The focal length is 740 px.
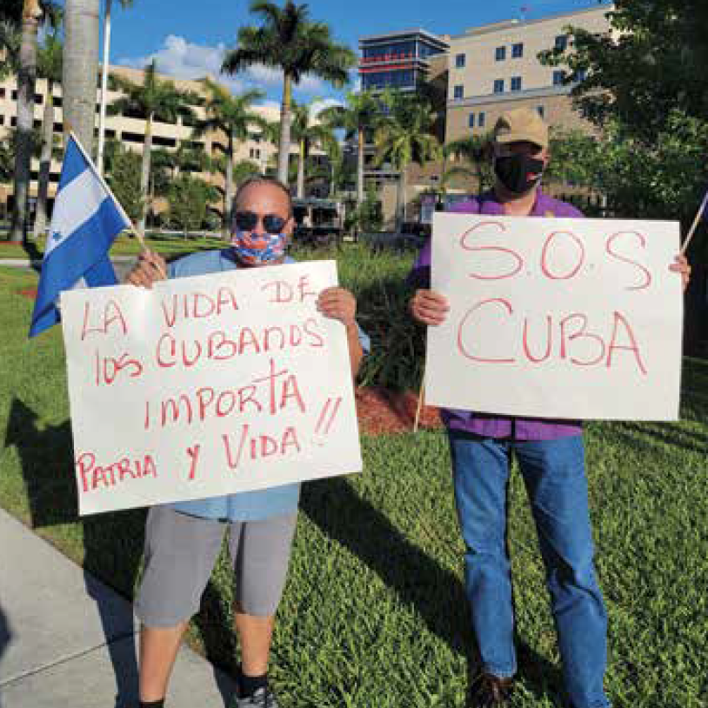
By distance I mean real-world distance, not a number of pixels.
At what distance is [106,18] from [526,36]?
51101 mm

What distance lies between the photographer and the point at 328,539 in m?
3.96

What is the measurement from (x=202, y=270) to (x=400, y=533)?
2.28m

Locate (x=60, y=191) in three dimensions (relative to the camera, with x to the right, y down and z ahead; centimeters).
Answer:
(-112, -62, 283)

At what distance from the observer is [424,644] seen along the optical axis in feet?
9.75

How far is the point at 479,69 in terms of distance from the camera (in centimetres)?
6938

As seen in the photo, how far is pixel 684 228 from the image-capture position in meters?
10.3

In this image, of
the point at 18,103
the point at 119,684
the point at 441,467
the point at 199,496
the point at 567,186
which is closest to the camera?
the point at 199,496

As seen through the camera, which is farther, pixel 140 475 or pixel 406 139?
pixel 406 139

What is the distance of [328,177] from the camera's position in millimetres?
76000

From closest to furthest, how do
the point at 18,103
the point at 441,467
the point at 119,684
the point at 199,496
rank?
the point at 199,496 → the point at 119,684 → the point at 441,467 → the point at 18,103

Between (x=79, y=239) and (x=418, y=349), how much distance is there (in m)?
5.01

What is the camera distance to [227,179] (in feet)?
204

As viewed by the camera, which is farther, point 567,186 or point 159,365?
point 567,186

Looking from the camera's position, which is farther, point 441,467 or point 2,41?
point 2,41

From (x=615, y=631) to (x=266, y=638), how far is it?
1.52 meters

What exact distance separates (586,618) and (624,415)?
2.17 feet

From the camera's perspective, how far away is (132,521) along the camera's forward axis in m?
4.22

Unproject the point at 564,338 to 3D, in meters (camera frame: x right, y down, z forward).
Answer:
(0.70, -0.05, 2.46)

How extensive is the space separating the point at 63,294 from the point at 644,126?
387 inches

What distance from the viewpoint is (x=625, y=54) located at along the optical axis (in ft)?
33.5

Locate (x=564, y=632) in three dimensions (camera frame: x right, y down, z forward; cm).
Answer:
(68, 90, 240)

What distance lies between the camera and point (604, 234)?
7.91 ft
